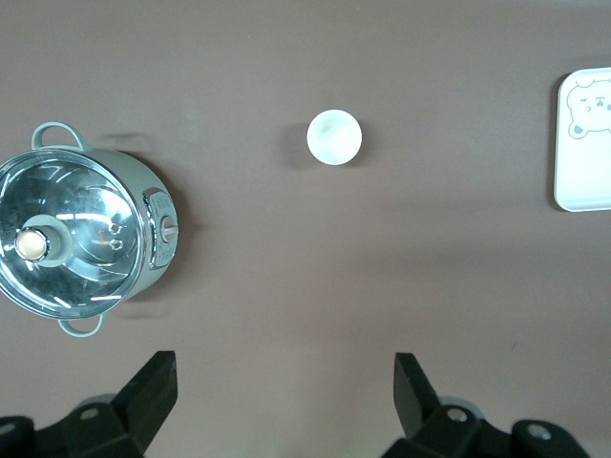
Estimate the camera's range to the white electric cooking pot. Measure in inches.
Roughly 22.0 in.
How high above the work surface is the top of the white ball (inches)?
It reaches 2.8 in.
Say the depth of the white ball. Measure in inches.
21.6 in or so.
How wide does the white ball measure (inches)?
I'd put it at 3.1 in.
